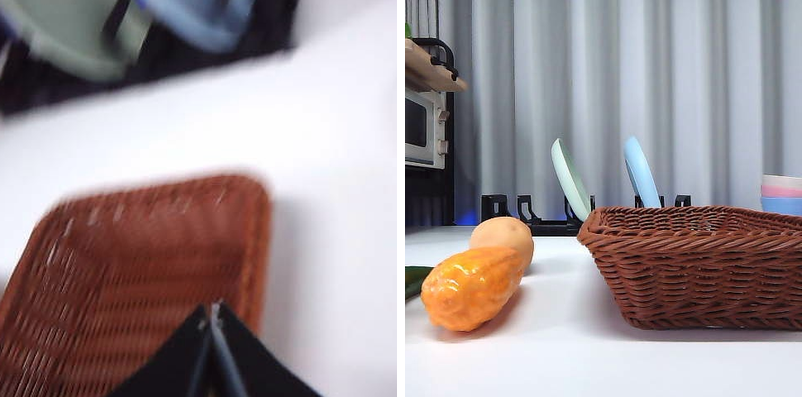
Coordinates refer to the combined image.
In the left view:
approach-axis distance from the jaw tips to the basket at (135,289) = 241 mm.
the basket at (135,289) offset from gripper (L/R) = Left by 59 mm.
